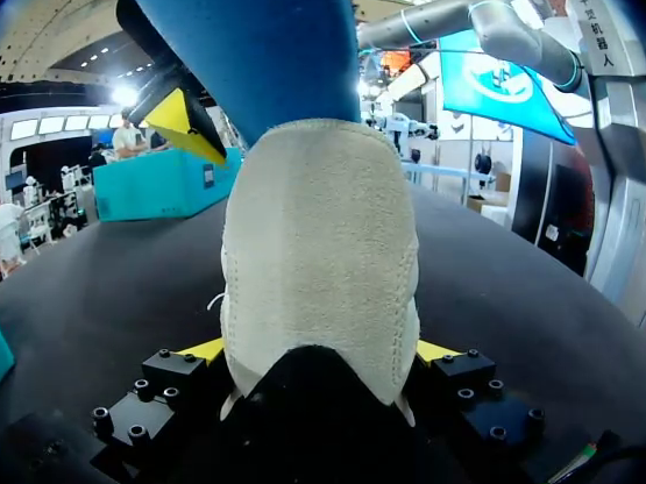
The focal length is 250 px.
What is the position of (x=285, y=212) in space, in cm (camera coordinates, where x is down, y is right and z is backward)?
(-0.8, -1.0, -6.6)

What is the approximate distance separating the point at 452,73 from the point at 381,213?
1.578m

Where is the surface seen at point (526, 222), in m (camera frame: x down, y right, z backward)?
(-0.163, 1.629, -1.468)

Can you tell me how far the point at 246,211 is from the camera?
2.74 inches

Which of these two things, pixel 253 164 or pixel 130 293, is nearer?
pixel 253 164

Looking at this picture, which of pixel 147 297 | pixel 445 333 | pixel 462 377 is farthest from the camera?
pixel 147 297

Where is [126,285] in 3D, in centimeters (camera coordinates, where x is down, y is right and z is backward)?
(4.5, -20.6, -19.5)

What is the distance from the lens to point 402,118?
2636 mm

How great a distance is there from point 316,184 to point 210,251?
0.260 meters

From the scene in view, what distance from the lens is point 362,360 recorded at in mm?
64

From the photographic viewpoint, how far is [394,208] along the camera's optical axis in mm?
67

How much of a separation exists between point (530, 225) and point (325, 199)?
2.180 meters

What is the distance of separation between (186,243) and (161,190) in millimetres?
199

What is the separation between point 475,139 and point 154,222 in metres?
4.161

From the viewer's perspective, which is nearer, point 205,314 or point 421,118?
point 205,314

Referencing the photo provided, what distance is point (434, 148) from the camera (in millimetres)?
4466

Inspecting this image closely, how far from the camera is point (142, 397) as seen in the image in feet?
0.163

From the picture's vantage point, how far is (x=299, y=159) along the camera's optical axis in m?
0.065

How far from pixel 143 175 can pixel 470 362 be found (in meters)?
0.561

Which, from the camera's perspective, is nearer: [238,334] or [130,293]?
[238,334]

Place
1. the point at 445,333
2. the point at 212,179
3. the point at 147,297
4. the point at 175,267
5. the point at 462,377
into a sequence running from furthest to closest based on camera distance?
the point at 212,179
the point at 175,267
the point at 147,297
the point at 445,333
the point at 462,377

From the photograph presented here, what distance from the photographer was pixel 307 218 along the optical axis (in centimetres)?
6.5

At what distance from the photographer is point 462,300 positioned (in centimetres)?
19.1
